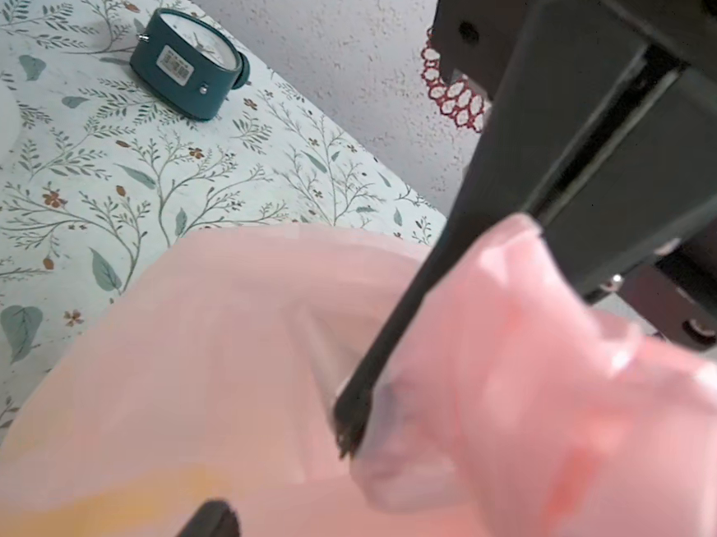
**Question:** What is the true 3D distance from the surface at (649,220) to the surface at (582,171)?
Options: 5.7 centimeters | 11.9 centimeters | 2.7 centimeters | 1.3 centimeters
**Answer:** 1.3 centimeters

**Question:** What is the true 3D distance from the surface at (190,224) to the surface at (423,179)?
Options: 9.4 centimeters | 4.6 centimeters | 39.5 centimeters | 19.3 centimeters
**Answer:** 39.5 centimeters

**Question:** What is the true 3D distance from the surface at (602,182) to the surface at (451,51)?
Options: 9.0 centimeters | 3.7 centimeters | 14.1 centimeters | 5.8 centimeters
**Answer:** 5.8 centimeters

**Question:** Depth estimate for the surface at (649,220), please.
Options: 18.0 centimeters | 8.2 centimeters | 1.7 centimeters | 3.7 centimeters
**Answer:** 8.2 centimeters

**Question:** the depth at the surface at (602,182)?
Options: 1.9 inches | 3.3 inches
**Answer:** 3.3 inches

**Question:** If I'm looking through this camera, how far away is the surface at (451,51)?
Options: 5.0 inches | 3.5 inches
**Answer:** 5.0 inches

